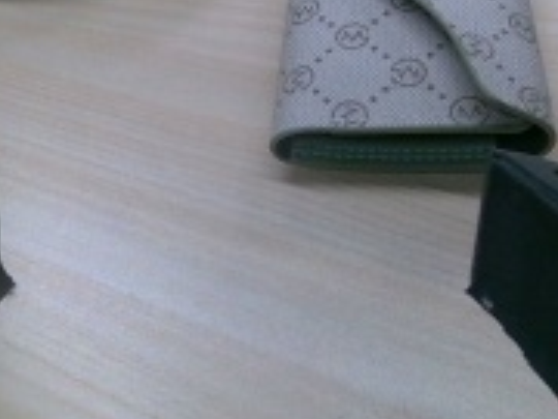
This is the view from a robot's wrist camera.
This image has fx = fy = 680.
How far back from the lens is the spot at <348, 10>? Maybe 18.0cm.
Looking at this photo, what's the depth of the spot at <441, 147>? I'd estimate 17.0cm.
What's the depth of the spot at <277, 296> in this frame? 16.5cm.
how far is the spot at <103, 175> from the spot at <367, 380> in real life About 8.8cm.
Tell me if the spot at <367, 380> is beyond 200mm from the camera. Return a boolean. false
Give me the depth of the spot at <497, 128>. Roughly 16.3cm from the viewpoint.
